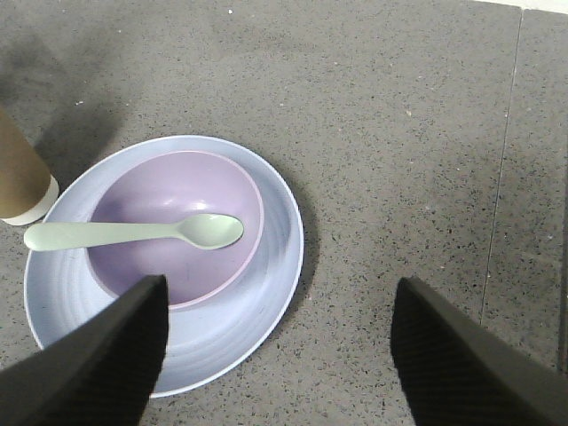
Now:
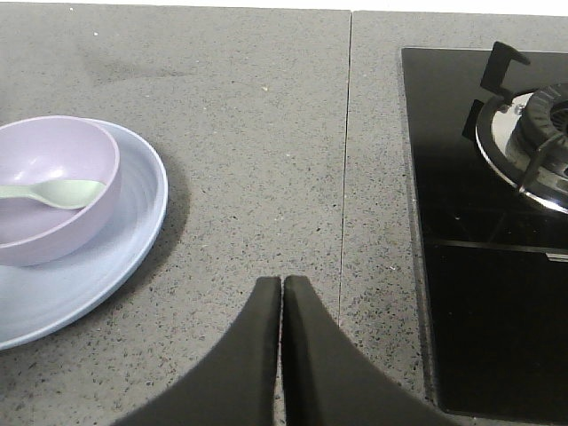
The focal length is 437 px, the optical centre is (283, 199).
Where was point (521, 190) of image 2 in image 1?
out of view
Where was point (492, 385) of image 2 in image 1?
out of view
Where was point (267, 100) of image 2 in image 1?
[409, 128]
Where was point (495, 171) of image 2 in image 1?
out of view
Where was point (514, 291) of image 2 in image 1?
out of view
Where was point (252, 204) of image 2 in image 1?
[383, 265]
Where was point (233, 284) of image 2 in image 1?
[359, 360]
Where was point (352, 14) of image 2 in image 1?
[522, 15]
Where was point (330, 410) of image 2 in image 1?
on the gripper
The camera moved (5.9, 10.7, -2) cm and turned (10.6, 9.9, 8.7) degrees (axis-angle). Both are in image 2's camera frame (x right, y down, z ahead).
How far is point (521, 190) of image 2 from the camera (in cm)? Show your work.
In image 1: out of view, so can't triangulate
Depth by eye: about 36.4 cm
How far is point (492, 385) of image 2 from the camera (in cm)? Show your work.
In image 1: out of view, so can't triangulate
Depth by eye: about 26.5 cm
